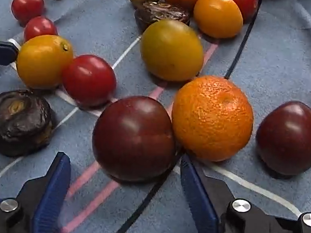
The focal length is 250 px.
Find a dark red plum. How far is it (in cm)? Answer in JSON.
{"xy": [133, 137], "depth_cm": 10.6}
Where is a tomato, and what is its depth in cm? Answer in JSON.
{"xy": [241, 1], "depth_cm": 17.5}
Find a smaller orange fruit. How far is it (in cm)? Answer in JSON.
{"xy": [217, 14], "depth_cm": 16.3}
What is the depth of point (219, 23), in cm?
16.4
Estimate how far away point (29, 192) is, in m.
0.084
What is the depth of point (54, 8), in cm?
22.2
